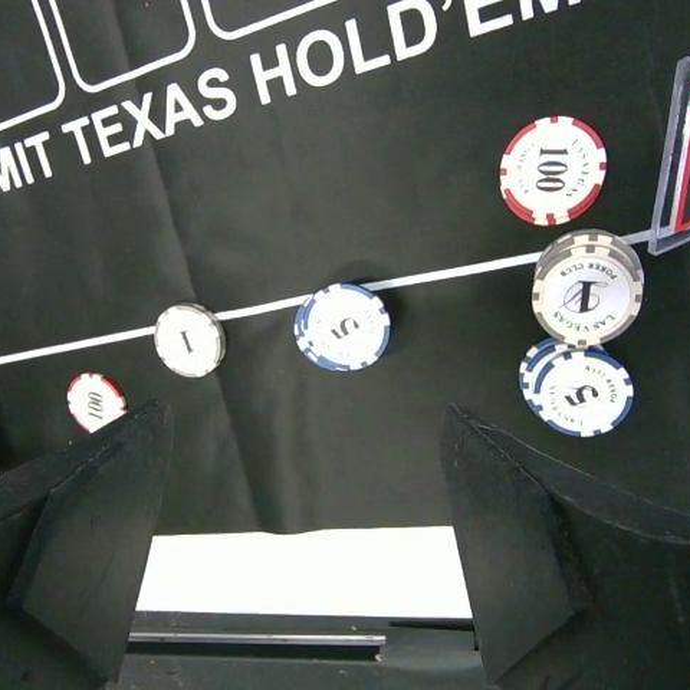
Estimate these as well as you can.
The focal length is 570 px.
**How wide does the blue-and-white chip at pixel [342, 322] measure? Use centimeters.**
About 4.5 cm

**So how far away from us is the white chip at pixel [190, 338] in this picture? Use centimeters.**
About 30.0 cm

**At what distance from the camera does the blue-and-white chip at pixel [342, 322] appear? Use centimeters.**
About 25.4 cm

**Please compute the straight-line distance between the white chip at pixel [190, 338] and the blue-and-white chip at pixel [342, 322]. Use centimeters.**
About 9.1 cm

